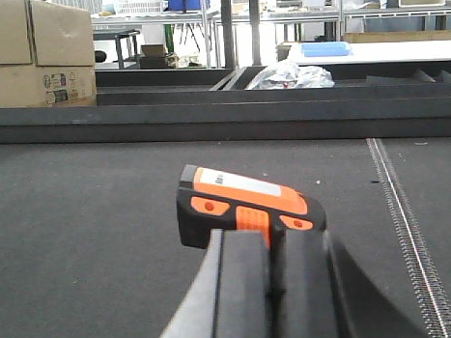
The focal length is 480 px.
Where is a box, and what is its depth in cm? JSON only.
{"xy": [29, 47], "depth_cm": 96.7}
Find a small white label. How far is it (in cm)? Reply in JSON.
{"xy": [255, 184], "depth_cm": 32.5}
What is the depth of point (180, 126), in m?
0.96
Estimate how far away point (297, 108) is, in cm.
92.8
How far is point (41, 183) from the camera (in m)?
0.80
